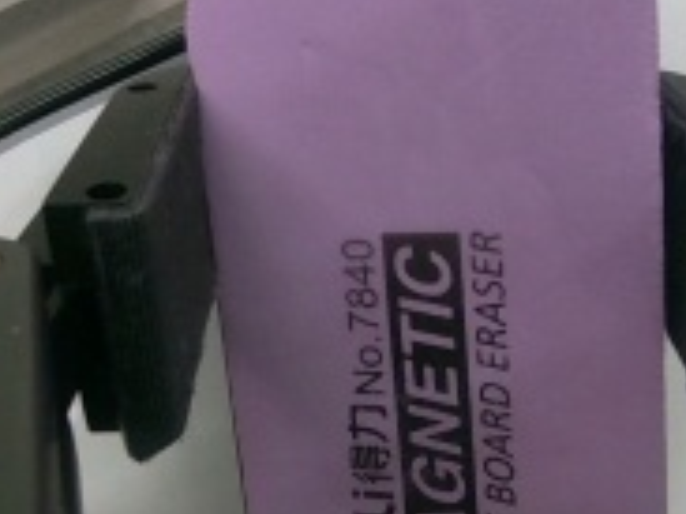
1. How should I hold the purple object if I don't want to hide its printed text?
grip it by its sides
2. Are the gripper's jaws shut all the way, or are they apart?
The jaws are apart, with the purple object between them.
3. Depth to the purple eraser at pixel (440, 298), please.
0.094 m
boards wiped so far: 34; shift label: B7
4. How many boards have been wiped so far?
So far, 34 boards have been wiped.
5. From the camera, how far is the point at (429, 185)?
0.092 m
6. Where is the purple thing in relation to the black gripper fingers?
between the two fingers
7. Tell me the distance from the viewpoint to the point at (335, 204).
0.095 m
8. I want to know how far the point at (253, 388) is from the camera.
0.102 m
